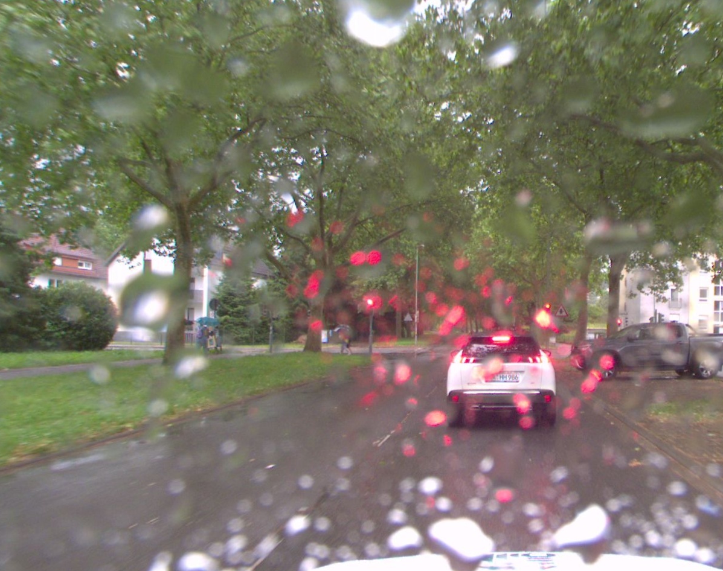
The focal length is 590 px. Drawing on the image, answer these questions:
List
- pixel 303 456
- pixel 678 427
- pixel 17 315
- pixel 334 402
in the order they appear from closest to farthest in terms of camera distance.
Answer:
pixel 303 456 < pixel 678 427 < pixel 334 402 < pixel 17 315

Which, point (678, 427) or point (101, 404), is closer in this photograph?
point (678, 427)

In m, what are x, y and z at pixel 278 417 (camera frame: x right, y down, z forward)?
(-1.38, 2.40, 11.16)

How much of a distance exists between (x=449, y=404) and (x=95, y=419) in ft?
17.5

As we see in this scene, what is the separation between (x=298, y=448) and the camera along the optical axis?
7996 millimetres

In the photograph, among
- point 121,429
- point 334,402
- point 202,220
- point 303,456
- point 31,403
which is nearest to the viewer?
point 303,456

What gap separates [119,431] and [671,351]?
580 inches

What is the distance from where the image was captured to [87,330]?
36574 millimetres

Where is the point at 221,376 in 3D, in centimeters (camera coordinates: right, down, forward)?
(-357, 251, 1726)

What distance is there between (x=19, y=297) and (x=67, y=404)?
2749 cm

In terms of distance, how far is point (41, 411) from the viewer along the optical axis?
1045cm

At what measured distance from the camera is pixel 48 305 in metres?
36.1

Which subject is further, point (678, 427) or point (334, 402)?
point (334, 402)

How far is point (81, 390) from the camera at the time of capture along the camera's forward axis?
13.8 m

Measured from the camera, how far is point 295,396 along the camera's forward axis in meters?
14.4

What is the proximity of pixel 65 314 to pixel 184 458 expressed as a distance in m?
31.3

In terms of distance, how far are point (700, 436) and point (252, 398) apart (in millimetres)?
9862

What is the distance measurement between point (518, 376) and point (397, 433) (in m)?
2.02

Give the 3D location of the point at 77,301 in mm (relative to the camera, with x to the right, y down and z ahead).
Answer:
(-14789, 1033, 36798)

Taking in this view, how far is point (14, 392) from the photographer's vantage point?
13160 mm

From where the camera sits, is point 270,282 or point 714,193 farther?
point 270,282

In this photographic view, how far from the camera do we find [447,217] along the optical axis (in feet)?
112

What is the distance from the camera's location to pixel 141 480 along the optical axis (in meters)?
6.67
